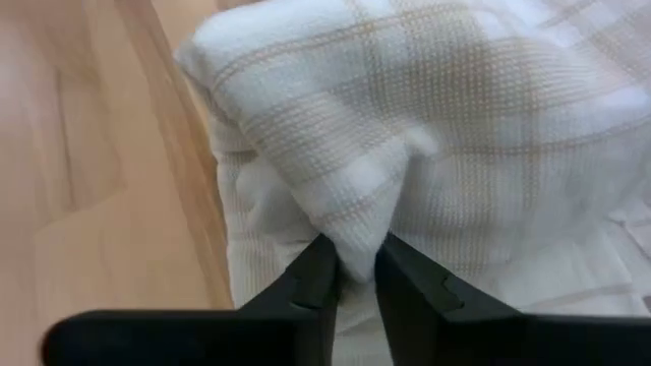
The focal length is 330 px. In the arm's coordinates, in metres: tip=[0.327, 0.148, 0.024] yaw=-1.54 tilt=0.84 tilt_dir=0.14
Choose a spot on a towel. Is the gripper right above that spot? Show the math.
Towel: pixel (350, 226)
Spot straight below the gripper: (358, 241)
Error right in the picture ≈ -0.002 m
Error up in the picture ≈ -0.001 m
Picture right, in the arm's axes = (cos(yaw), sin(yaw)) = (cos(-1.54), sin(-1.54)) = (0.031, -1.000)
Picture up, in the arm's axes = (-sin(yaw), cos(yaw)) = (1.000, 0.031)
Move = error right * picture right + error up * picture up = -0.002 * (0.031, -1.000) + (-0.001) * (1.000, 0.031) = (-0.001, 0.002) m
Target = tip + move = (0.327, 0.148) + (-0.001, 0.002) = (0.326, 0.150) m
Length of the move = sqrt((-0.001)^2 + 0.002^2) = 0.002 m
Lined up (within 0.02 m)? 0.002 < 0.02, so yes
